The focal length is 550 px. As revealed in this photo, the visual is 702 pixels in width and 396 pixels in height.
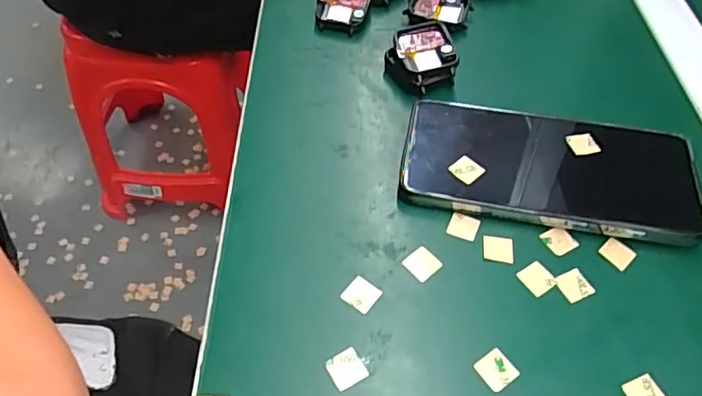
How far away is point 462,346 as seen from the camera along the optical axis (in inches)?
10.11

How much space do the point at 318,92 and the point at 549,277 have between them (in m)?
0.184

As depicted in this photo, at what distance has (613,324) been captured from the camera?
26.7 cm

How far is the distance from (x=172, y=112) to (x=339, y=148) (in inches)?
43.82

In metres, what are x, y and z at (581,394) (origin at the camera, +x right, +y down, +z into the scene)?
(0.104, 0.089, 0.247)

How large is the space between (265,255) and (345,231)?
0.045 meters

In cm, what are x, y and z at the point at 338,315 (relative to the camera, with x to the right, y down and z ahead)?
(-0.6, 5.7, 26.5)

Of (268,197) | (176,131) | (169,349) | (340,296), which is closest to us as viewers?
(340,296)

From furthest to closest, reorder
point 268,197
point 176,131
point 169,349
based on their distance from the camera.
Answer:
1. point 176,131
2. point 169,349
3. point 268,197

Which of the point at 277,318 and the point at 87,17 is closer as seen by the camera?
the point at 277,318

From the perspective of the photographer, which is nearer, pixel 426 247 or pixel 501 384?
pixel 501 384

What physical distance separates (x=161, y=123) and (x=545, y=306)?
1.226m

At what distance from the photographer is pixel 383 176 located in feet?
1.050

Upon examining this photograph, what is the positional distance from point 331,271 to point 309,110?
0.120 m

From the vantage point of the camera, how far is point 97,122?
1.006 metres

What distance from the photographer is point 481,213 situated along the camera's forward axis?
298mm

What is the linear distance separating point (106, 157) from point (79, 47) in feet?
0.764

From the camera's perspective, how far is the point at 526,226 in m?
0.300

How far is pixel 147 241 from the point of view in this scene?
3.690 ft

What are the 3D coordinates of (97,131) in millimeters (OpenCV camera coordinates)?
(-468, -122, 1006)

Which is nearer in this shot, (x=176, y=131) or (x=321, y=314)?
(x=321, y=314)

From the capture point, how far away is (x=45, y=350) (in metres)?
0.132

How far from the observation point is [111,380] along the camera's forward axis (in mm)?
373
